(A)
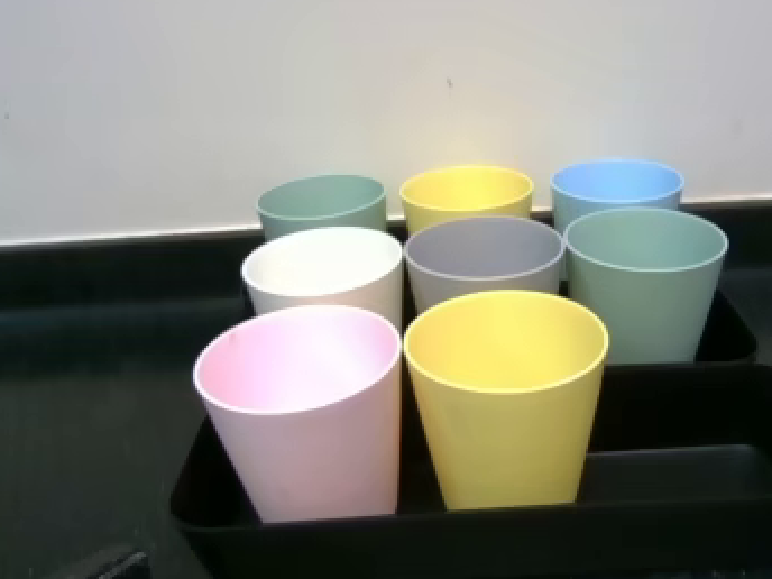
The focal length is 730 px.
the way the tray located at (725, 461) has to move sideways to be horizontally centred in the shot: left.
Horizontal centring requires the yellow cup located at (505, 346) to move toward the left.
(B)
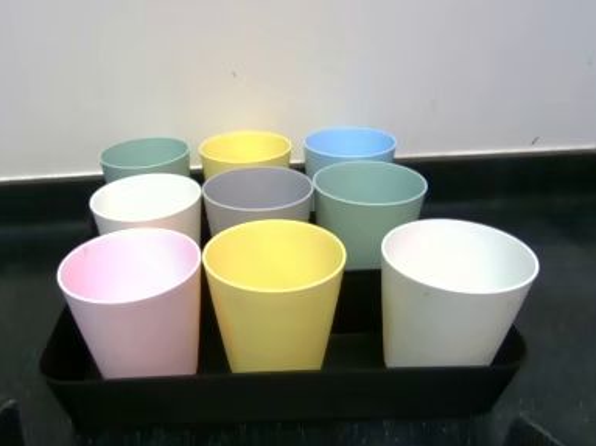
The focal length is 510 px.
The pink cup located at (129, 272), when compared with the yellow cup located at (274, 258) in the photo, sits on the left.
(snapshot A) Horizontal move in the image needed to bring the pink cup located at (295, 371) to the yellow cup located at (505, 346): right.
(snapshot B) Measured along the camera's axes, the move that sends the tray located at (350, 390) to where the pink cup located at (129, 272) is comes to 0.129 m to the left, 0.066 m up and 0.033 m forward.
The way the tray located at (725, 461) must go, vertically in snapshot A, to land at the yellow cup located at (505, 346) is up.
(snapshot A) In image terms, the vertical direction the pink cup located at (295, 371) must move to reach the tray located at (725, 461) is down.
